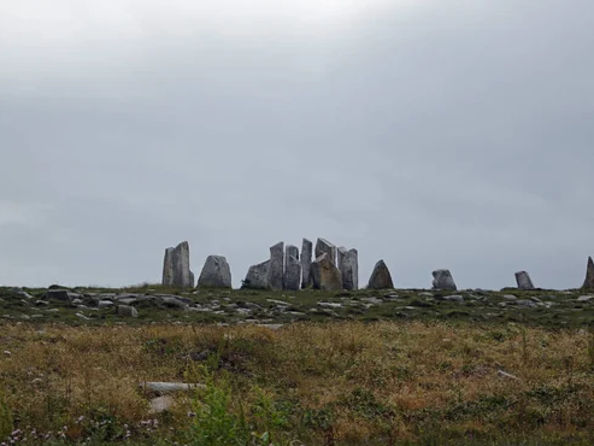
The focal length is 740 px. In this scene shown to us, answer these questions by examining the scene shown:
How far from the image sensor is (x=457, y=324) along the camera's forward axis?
2388 centimetres

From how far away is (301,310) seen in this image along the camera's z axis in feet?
90.8

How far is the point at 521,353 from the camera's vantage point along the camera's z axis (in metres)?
18.5

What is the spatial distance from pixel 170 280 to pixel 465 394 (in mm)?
27043

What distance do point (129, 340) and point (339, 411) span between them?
702 cm

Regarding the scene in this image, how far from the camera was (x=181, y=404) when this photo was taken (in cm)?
1284

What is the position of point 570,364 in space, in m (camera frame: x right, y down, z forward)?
(6.49, 3.36, 17.58)

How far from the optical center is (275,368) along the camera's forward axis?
1691cm

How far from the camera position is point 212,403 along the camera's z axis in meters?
7.51

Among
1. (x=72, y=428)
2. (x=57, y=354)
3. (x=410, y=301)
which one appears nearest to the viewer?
(x=72, y=428)

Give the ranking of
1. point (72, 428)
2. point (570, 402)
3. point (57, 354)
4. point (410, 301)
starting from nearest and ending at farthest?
point (72, 428), point (570, 402), point (57, 354), point (410, 301)

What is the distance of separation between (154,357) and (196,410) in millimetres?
9569

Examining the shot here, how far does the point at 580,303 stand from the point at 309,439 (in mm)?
23259

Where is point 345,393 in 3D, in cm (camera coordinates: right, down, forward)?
(96, 340, 1475)

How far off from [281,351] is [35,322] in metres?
9.12

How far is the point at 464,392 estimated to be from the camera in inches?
585

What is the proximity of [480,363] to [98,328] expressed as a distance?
33.8 ft

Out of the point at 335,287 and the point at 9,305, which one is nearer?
the point at 9,305

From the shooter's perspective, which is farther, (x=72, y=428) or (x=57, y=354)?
(x=57, y=354)

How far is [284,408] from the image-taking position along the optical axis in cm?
1338

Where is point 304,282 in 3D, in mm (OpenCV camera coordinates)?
(411, 3394, 42125)

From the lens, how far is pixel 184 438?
9.06m

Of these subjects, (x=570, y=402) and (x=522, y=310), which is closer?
(x=570, y=402)
